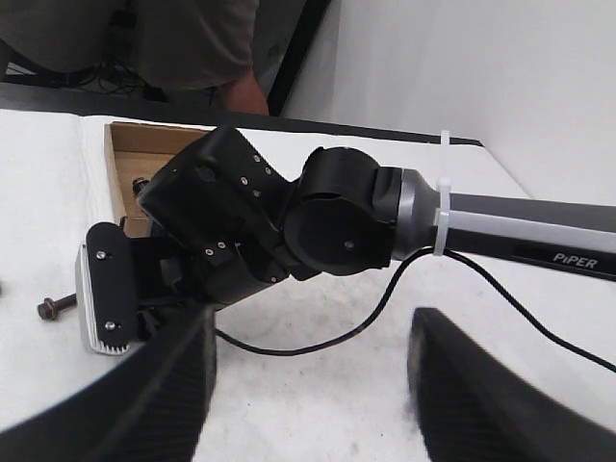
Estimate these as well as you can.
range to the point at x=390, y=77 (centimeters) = 121
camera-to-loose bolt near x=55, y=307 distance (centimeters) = 40
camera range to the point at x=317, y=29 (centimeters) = 147
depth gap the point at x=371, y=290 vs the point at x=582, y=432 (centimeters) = 51
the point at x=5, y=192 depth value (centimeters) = 48
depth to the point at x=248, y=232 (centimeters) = 30
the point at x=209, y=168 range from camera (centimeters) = 28
